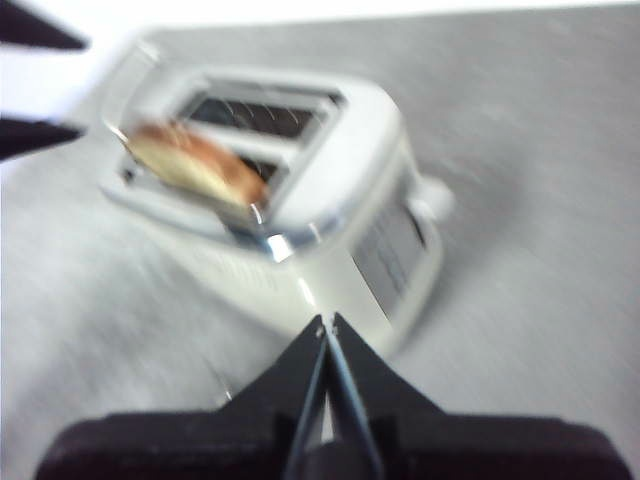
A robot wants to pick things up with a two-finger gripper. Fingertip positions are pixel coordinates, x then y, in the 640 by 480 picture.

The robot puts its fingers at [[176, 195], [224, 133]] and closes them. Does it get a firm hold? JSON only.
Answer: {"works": true}

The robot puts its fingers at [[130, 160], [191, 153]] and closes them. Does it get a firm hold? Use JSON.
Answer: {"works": false, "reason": "finger_hits_object"}

